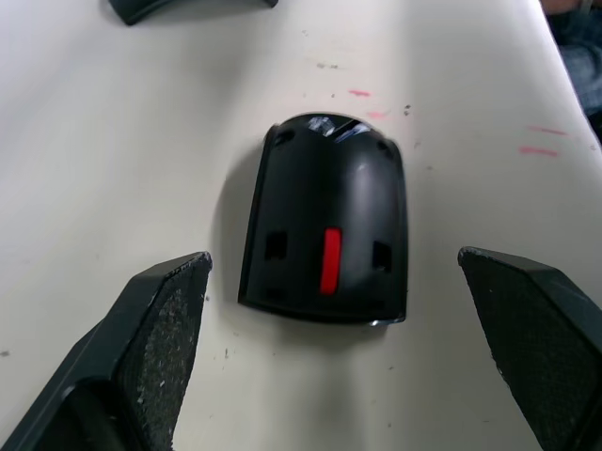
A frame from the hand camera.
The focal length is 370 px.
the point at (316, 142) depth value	0.144 meters.
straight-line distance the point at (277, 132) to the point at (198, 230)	0.051 meters.
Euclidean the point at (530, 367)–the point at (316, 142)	0.102 meters.
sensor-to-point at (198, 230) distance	0.147 meters.
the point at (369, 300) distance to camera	0.116 meters.
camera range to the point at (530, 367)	0.071 meters.
